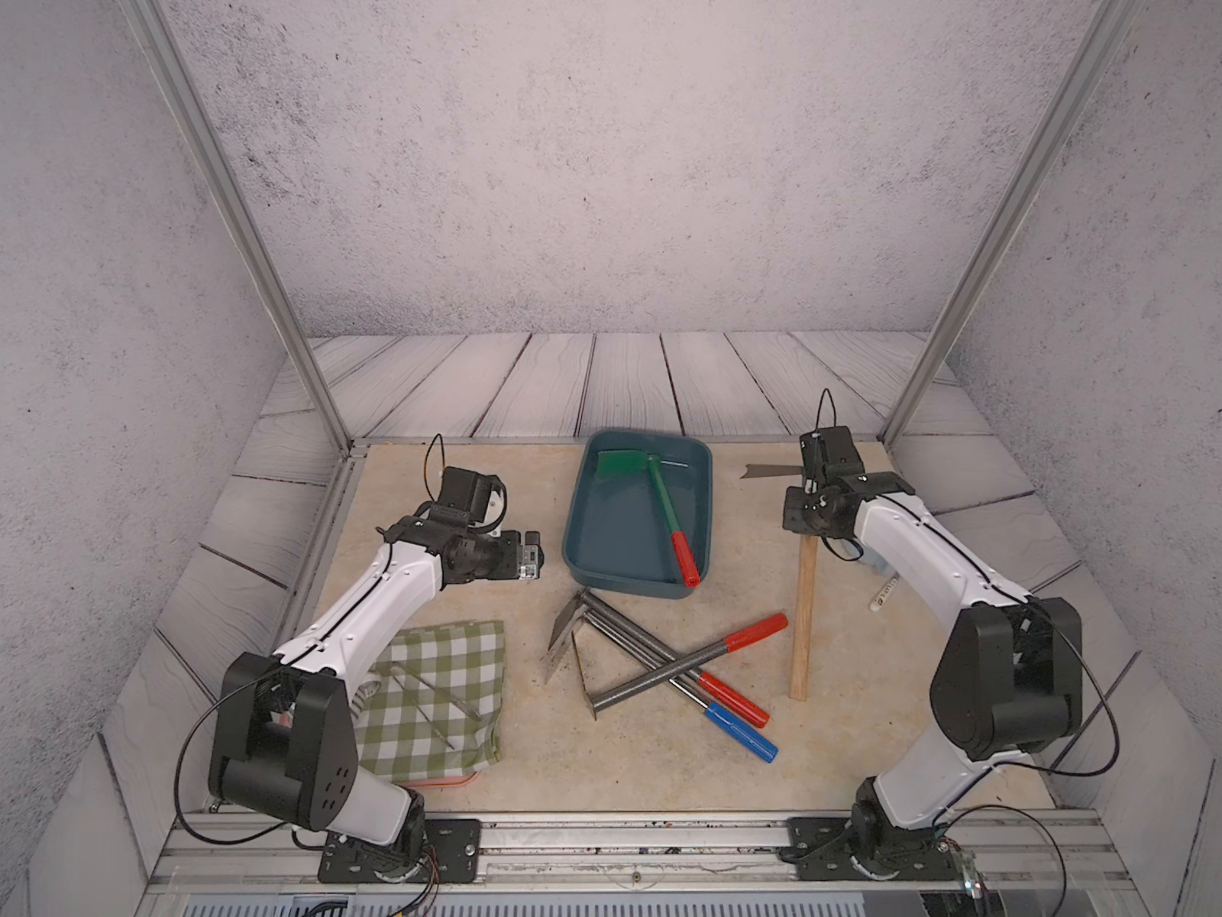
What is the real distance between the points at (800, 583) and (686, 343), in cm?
49.1
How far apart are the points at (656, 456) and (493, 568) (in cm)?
51.1
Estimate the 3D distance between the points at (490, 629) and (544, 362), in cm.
51.6
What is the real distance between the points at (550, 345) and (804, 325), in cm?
47.5
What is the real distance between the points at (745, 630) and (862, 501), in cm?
33.7
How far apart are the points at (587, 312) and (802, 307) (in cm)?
38.8
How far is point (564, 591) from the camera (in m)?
1.003
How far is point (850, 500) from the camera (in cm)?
64.1
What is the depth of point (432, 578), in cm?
59.3
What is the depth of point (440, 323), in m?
1.065
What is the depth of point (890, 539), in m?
0.595
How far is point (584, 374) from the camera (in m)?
1.152
